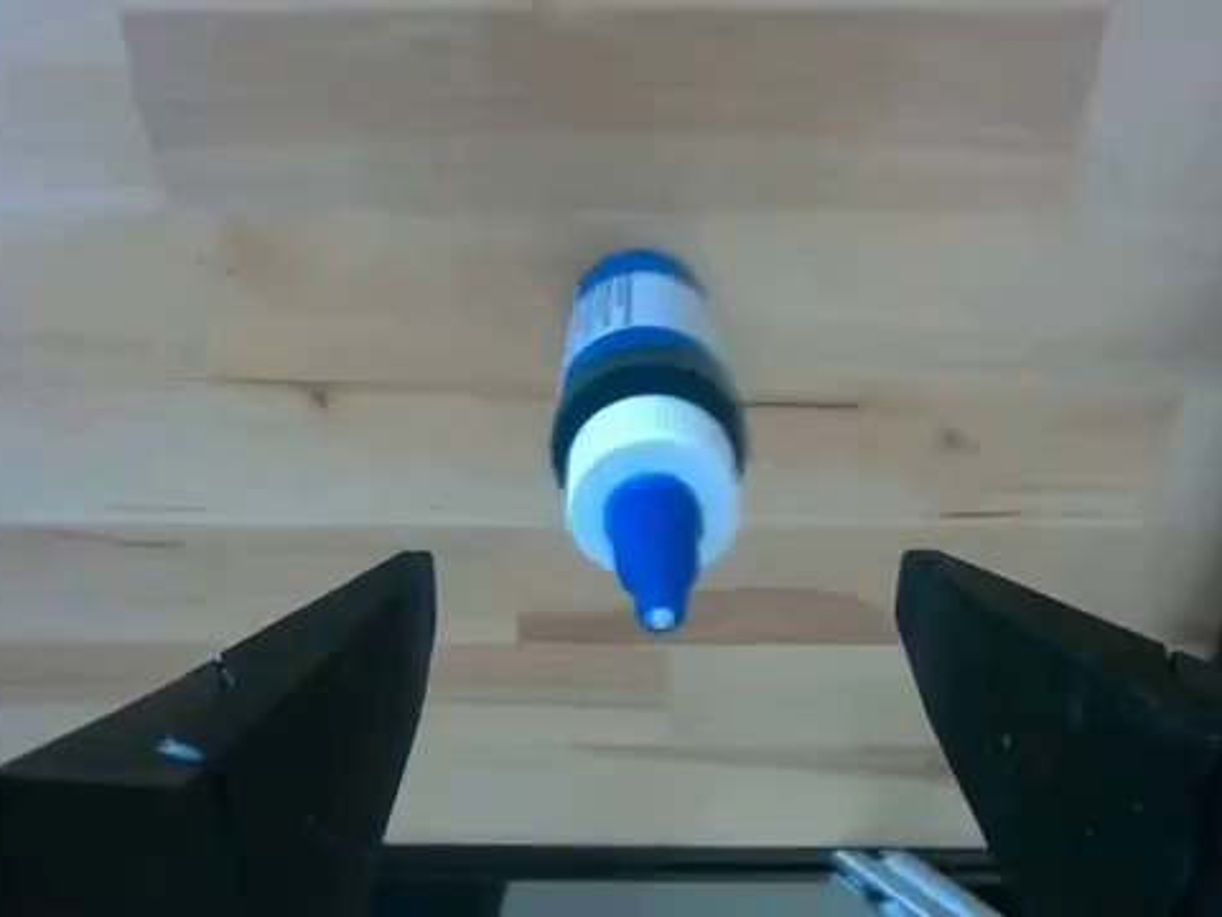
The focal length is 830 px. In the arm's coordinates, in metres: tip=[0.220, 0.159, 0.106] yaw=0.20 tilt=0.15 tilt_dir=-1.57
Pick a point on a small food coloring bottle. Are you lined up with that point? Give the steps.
Small food coloring bottle: pixel (653, 459)
Spot straight below the gripper: (680, 471)
Gap right in the picture: about -0.005 m
Gap up in the picture: about 0.002 m
Picture right, in the arm's axes = (cos(yaw), sin(yaw)) = (cos(0.20), sin(0.20)) = (0.980, 0.199)
Picture up, in the arm's axes = (-sin(yaw), cos(yaw)) = (-0.199, 0.980)
Move = gap right * picture right + gap up * picture up = -0.005 * (0.980, 0.199) + 0.002 * (-0.199, 0.980) = (-0.005, 0.001) m
Target = tip + move = (0.220, 0.159) + (-0.005, 0.001) = (0.215, 0.160) m
Length of the move = sqrt((-0.005)^2 + 0.001^2) = 0.005 m
Lined up (within 0.02 m)? 0.005 < 0.02, so yes
